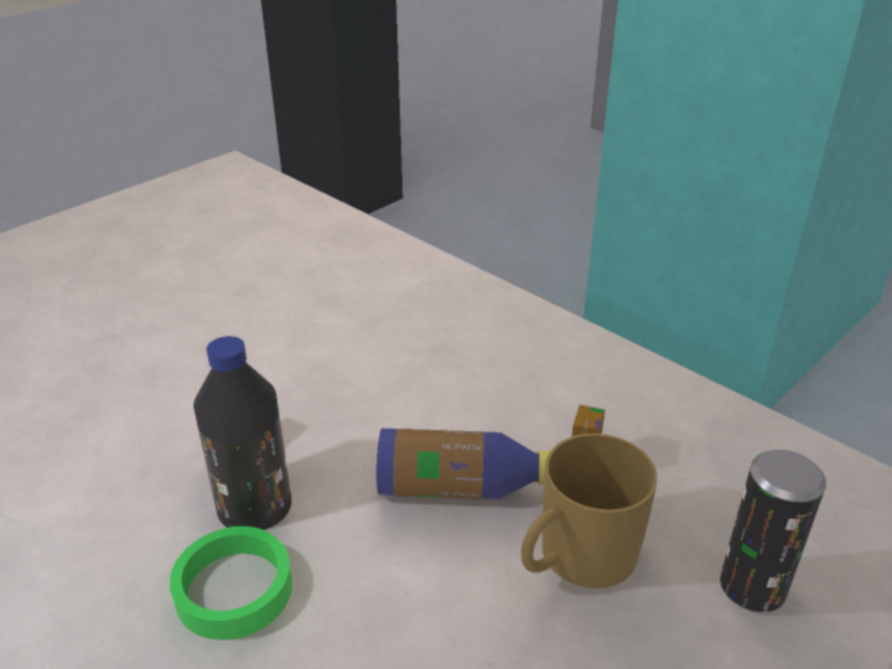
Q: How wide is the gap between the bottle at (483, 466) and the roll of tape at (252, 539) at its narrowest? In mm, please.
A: 96
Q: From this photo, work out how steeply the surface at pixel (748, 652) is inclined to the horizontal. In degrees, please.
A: 0
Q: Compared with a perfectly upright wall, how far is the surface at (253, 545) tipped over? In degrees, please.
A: 0
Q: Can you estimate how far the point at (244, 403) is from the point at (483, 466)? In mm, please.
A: 213
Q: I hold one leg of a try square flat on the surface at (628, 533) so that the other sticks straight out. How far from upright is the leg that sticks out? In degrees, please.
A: 88
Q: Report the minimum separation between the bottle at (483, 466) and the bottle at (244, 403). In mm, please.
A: 79
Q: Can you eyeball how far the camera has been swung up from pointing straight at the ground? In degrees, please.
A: 55
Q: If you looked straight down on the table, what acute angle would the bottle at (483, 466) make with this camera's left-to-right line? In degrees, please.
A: 3
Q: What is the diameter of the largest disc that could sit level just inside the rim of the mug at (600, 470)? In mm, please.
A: 83
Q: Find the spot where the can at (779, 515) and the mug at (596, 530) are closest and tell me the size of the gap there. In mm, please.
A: 63
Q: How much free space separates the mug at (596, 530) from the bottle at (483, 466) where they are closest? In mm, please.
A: 17
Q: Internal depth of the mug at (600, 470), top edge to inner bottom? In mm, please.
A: 88
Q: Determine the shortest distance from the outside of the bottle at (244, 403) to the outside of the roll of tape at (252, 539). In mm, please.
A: 14
